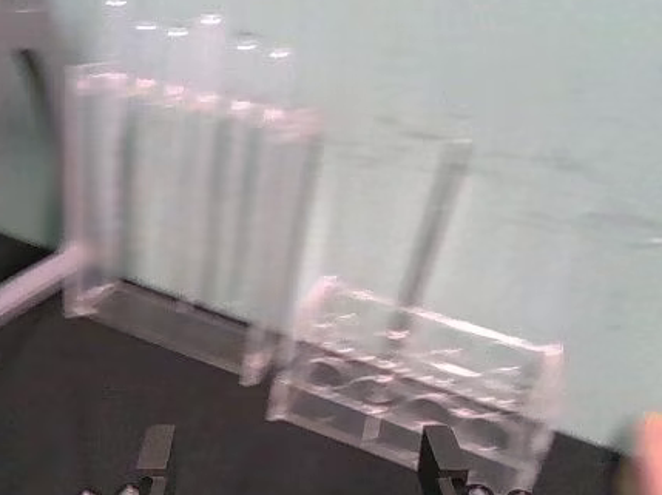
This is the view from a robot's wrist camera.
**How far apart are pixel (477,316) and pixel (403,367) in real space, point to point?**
I'd say 6.2 cm.

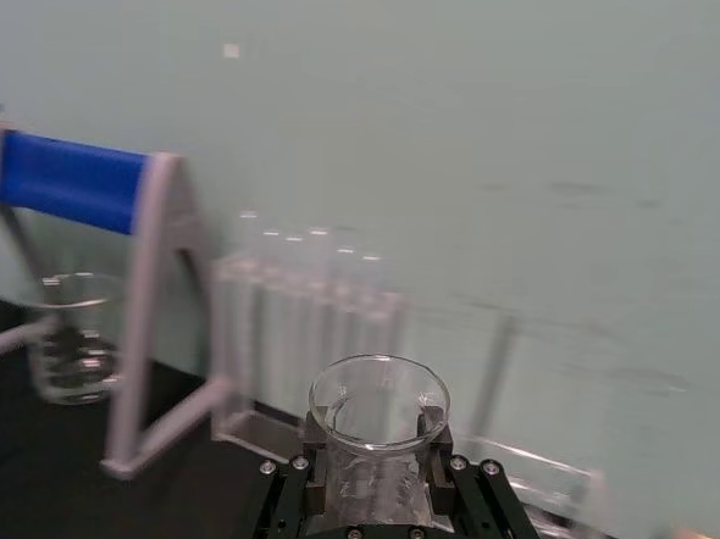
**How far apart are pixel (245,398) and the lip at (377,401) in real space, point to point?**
I'd say 35.5 cm.

